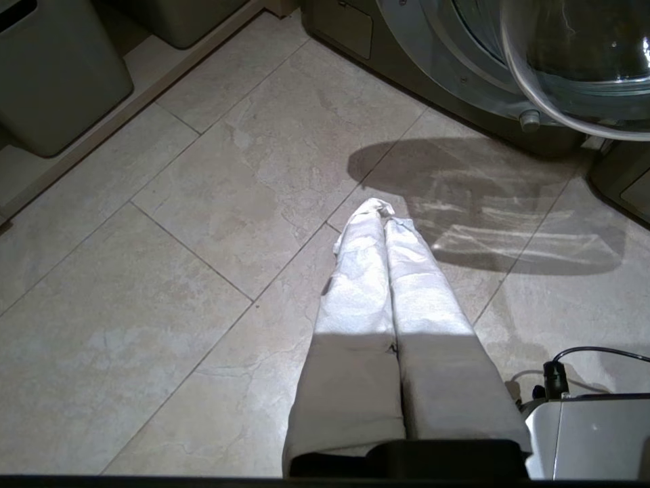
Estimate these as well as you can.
[request] Now determine: the floor seen at <179, 224> or point <267, 46>, which is farther from the camera?
[reply] point <267, 46>
[request] What's the z-distance of point <454, 87> from the camera, in centimeters? No need to be exact. Digits only.
[reply] 55
[request] What is the depth value of point <235, 235>, in centimeters? No need to be exact. Digits only.
[reply] 87
